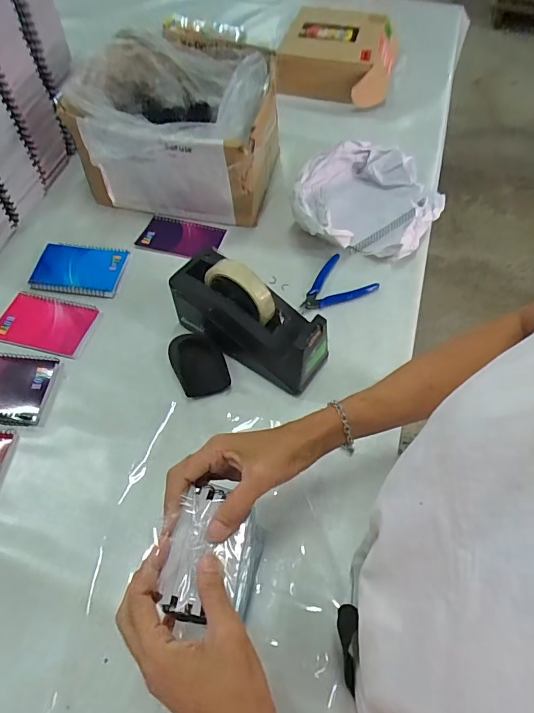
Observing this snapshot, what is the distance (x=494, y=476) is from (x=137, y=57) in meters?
0.868

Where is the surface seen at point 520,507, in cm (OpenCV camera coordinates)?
(11.4, 6.8, 19.6)

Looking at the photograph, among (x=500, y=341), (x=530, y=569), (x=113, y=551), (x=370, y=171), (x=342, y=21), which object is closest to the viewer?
(x=530, y=569)

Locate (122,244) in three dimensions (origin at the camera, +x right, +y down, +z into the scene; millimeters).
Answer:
(-237, -183, 710)

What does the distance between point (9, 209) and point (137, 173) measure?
0.246 meters

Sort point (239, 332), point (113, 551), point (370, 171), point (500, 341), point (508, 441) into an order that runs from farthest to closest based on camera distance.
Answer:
point (370, 171), point (239, 332), point (113, 551), point (500, 341), point (508, 441)

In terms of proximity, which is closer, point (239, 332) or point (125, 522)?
point (125, 522)

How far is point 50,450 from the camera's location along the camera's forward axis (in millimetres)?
529

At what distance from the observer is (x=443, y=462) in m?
0.246

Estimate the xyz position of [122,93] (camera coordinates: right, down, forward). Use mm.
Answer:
(-259, -471, 777)

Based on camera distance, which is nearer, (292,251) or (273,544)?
(273,544)

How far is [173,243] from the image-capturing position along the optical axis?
0.707m

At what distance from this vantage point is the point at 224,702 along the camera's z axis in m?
0.257

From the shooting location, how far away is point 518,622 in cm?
17.6

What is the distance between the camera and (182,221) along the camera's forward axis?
28.75 inches

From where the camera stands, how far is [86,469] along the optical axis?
514mm

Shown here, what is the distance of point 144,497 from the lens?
0.490 m

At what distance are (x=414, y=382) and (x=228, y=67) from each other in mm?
680

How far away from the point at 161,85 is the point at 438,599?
2.886 feet

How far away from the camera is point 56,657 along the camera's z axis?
413 mm

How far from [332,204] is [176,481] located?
0.560 meters

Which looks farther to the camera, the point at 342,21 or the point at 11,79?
the point at 342,21

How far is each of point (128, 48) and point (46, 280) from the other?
1.447ft
